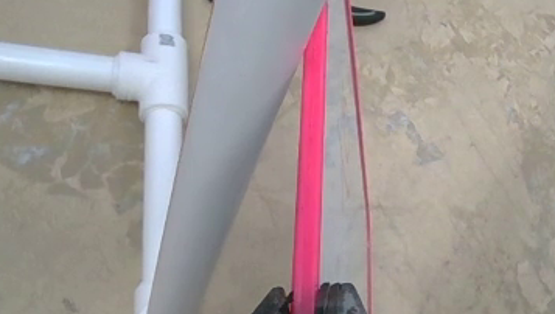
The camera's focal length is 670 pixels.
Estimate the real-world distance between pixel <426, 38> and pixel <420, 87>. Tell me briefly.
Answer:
~2.5 inches
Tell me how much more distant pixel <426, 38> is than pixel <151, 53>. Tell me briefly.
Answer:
5.4 inches farther.
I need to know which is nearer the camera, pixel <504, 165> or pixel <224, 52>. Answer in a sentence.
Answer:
Pixel <224, 52> is closer to the camera.
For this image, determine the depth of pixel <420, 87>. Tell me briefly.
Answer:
Approximately 23.2 inches.
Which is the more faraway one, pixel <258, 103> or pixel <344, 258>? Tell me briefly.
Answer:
Pixel <344, 258>.
